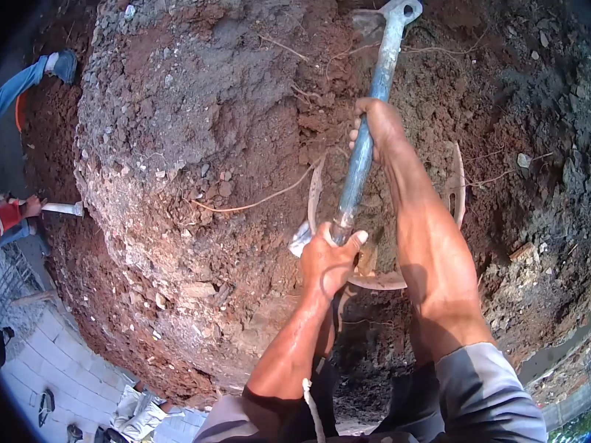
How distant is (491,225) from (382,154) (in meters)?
0.426

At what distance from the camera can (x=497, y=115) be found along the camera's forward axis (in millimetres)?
336

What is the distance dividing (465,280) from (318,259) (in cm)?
20.0

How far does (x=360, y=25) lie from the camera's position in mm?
326

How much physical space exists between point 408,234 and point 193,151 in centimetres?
32.2

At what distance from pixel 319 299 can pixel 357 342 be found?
0.423m

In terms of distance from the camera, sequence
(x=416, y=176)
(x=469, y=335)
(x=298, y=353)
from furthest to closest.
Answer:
(x=298, y=353), (x=416, y=176), (x=469, y=335)

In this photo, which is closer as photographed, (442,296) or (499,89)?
(442,296)

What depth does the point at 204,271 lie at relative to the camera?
0.517 m

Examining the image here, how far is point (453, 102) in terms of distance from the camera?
40.0 centimetres

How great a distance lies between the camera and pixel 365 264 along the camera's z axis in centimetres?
55.9

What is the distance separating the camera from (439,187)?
0.517 metres

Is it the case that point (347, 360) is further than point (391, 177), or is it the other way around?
point (347, 360)

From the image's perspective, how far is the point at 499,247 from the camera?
394 millimetres

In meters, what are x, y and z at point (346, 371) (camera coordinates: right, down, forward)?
(0.141, 0.444, 0.554)

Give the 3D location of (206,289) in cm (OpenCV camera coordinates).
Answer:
(-23.0, 17.2, 53.6)

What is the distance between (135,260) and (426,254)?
25.10 inches

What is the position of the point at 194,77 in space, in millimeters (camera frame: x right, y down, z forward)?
(-147, -201, 253)

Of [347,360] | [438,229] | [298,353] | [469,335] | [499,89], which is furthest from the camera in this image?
[347,360]

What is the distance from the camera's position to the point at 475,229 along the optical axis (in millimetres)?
485

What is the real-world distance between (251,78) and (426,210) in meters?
0.327

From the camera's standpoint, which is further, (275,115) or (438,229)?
(275,115)

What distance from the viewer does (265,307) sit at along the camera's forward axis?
2.236 ft
